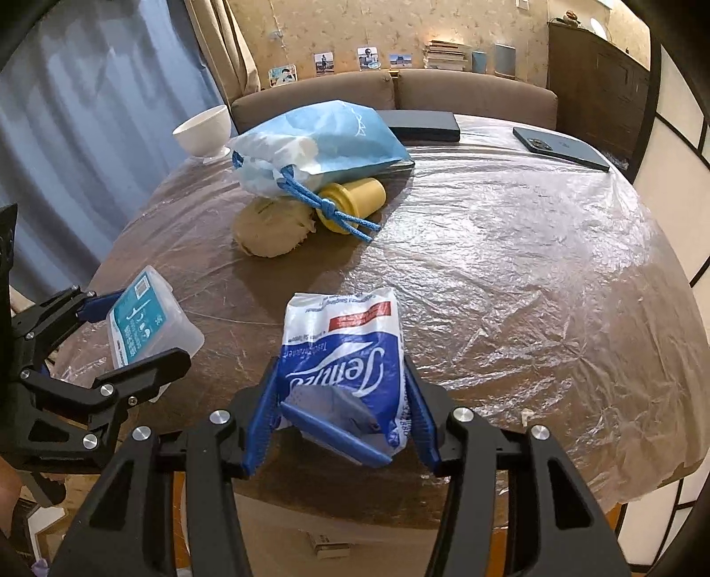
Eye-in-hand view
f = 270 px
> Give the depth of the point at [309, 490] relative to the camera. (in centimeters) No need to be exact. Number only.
11
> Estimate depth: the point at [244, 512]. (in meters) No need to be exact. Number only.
0.11
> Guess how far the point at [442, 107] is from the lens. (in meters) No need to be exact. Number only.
1.19
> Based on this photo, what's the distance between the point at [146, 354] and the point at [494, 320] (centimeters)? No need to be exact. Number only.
19
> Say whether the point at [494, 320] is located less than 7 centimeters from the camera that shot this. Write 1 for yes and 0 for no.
0
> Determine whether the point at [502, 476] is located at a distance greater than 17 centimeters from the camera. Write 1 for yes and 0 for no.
0
